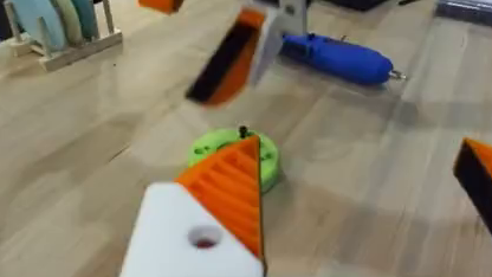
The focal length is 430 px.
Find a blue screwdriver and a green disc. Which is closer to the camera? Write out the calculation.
Blue screwdriver: pixel (341, 57), depth ≈ 56.3 cm
Green disc: pixel (270, 165), depth ≈ 40.4 cm
Compare the depths: 40.4 < 56.3
Closer to the camera: green disc
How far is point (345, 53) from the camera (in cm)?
56.2
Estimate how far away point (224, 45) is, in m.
0.306
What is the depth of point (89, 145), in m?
0.445
